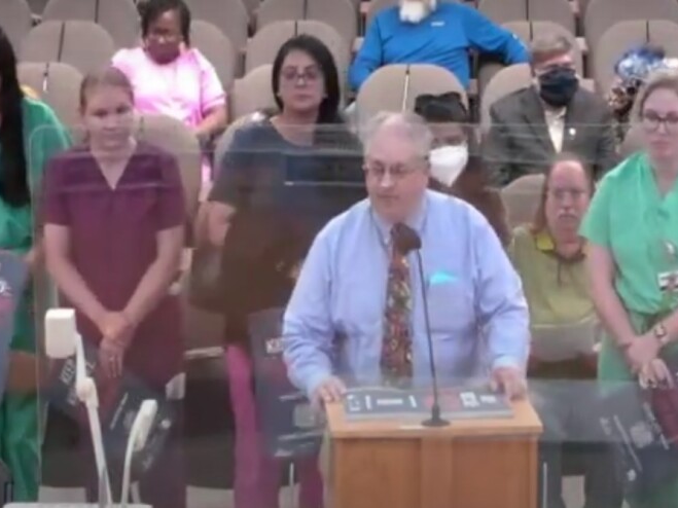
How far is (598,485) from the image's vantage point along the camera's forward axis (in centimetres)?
323

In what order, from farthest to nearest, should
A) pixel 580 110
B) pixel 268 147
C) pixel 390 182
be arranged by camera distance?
pixel 580 110
pixel 268 147
pixel 390 182

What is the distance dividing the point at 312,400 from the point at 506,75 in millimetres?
2880

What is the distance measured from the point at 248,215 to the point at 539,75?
1831mm

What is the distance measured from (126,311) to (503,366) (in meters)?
0.96

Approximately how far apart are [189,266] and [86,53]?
3.14 m

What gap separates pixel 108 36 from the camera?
6477 mm

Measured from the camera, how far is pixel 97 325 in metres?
3.40

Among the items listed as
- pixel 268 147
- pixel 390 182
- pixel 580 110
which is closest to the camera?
pixel 390 182

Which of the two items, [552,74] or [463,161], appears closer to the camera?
[463,161]

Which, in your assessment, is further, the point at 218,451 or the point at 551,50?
the point at 551,50

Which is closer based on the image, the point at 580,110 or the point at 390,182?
the point at 390,182

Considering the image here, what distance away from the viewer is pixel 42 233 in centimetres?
348

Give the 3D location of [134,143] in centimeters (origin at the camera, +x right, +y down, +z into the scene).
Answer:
(-45, -25, 345)

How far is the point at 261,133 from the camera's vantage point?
3606mm

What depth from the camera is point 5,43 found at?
12.3 ft

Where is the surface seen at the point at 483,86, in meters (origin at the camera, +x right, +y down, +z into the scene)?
(0.56, -0.64, 5.95)

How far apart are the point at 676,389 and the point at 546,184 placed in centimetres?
57

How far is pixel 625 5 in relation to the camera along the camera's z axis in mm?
6840

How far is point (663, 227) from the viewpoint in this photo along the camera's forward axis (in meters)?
3.30

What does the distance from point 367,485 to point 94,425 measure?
0.45 meters

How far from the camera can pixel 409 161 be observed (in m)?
2.98

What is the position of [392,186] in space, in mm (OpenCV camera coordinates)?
(103, -130, 2991)
